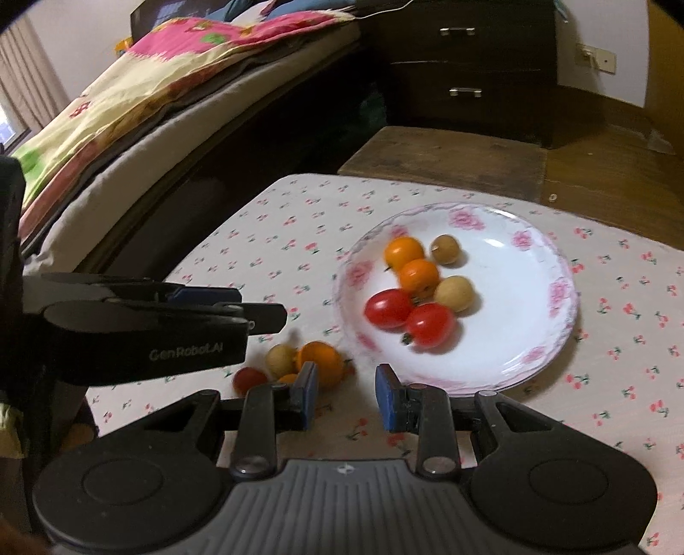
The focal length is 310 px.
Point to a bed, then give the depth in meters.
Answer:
(128,128), 0.326 meters

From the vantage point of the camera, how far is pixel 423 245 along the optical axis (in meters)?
0.28

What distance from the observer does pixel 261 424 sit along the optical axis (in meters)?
0.07

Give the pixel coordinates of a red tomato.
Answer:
[249,379]

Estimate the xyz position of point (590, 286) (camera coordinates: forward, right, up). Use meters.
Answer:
(0.217, 0.212, 0.009)

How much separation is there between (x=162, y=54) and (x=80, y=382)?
0.86 metres

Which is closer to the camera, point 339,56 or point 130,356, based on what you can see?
point 130,356

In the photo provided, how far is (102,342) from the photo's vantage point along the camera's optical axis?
78 millimetres

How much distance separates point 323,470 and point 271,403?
1.34 inches

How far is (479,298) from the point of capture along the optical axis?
0.24 metres

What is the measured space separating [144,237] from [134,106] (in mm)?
197

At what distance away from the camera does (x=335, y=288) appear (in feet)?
0.81

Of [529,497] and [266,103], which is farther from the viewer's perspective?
[266,103]

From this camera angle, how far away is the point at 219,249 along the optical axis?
376 mm

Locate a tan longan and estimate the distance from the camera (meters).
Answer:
[280, 360], 0.229 meters

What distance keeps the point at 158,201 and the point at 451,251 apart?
1.274 ft

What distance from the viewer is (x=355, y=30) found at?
0.68m

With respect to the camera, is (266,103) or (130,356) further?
(266,103)

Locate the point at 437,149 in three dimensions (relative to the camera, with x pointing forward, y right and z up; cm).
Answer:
(41.0, 13.0, 21.1)

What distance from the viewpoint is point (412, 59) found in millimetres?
729

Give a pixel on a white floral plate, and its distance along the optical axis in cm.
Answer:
(535, 299), 21.7 cm
